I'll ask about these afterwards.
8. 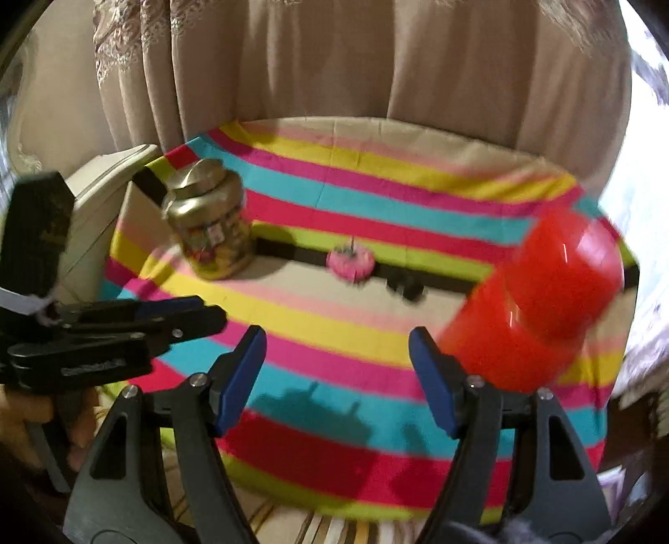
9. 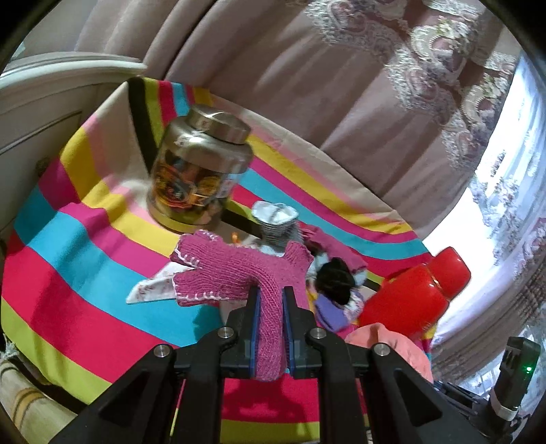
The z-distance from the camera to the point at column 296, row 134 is 54.3 cm.
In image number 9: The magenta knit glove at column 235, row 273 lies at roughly 12.6 cm from the camera.
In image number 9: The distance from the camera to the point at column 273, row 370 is 8.7 cm.
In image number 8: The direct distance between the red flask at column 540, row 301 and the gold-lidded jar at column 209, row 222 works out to 37.5 cm.
